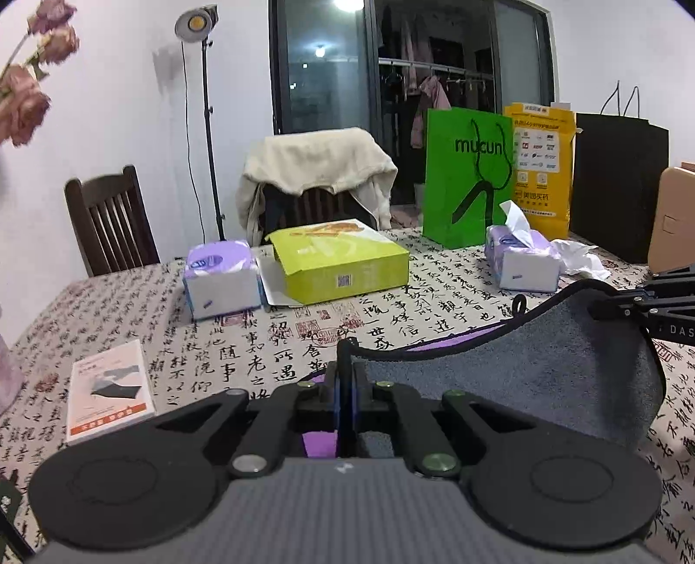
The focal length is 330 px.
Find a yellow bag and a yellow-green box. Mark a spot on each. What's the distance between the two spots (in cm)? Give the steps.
Yellow bag: at (544, 132), depth ~ 54.1 cm
Yellow-green box: at (336, 259), depth ~ 42.8 cm
Gap across the image ~ 52.9 cm
Depth gap = 54.1 - 42.8 = 11.3 cm
Straight-line distance = sqrt(gap across the image**2 + depth gap**2) = sqrt(52.9**2 + 11.3**2) = 54.1 cm
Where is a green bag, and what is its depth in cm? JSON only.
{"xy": [469, 143], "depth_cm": 53.1}
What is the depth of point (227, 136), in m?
1.554
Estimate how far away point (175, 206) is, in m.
1.401
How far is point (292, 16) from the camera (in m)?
1.492
